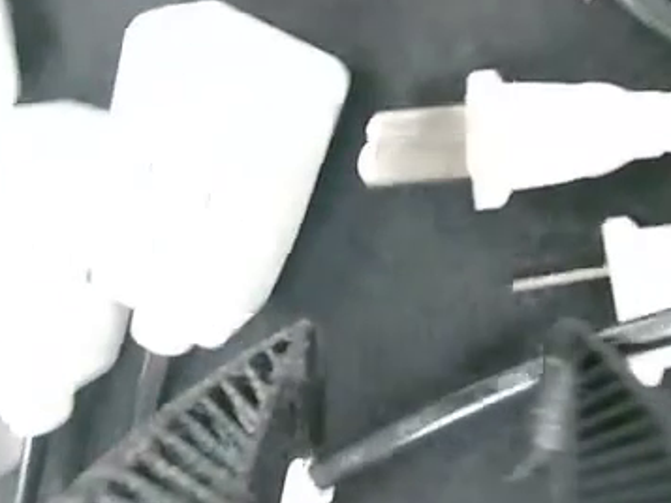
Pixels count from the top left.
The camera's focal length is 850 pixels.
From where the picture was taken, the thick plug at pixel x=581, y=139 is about 117 millimetres away.
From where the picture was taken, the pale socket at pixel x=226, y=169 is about 129 millimetres away.
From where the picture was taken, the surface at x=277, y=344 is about 122 millimetres away.
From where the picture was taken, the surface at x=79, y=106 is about 148 millimetres away.
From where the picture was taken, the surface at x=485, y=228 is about 136 millimetres away.
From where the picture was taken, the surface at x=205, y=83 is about 125 millimetres away.
